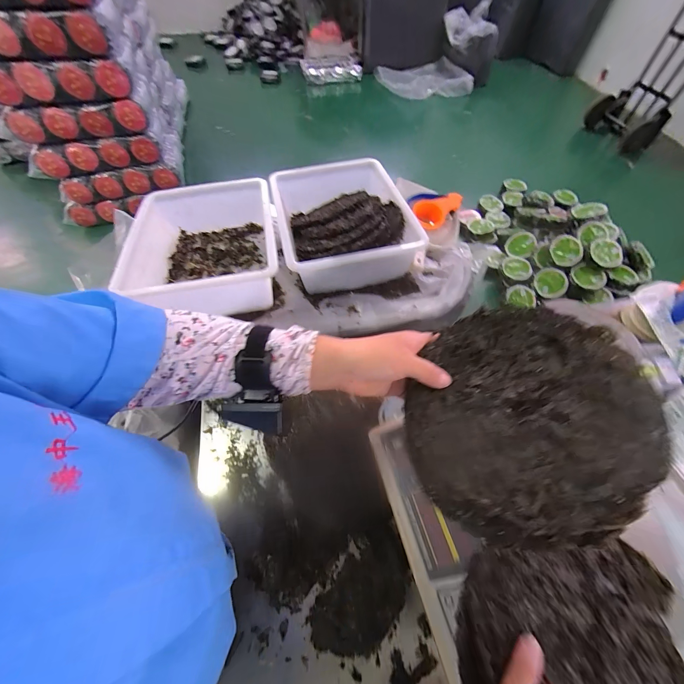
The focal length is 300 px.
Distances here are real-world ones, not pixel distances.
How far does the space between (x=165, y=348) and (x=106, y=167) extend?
242.2 cm

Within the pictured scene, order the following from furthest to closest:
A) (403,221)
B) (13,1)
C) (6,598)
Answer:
1. (13,1)
2. (403,221)
3. (6,598)

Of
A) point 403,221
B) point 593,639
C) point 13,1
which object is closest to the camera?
point 593,639

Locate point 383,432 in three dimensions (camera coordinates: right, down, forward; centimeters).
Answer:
(6.4, 13.9, 45.5)

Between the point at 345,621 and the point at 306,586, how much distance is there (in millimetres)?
83

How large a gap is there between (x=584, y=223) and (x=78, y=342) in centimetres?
232.8

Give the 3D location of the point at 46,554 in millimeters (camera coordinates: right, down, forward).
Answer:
(-165, 119, 165)

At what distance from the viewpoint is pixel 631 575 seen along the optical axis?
11.23 inches

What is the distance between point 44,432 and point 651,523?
56.5 cm

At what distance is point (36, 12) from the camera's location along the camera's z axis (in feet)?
4.624

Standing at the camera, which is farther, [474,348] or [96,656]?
[474,348]

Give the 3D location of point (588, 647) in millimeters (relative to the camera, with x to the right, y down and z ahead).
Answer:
(212, 262, 253)

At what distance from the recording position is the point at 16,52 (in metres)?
1.445

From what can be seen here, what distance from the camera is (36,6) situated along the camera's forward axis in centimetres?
139.6

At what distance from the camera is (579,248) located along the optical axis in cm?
165.6

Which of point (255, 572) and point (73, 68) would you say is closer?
point (255, 572)

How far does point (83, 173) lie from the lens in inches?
73.27

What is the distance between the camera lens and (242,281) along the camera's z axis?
1.692ft

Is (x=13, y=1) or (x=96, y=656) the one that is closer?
(x=96, y=656)

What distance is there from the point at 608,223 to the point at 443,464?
2.285m

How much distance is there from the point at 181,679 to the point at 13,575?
5.36 inches

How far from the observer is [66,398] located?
0.745 ft

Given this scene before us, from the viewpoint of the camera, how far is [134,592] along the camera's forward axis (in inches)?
7.45
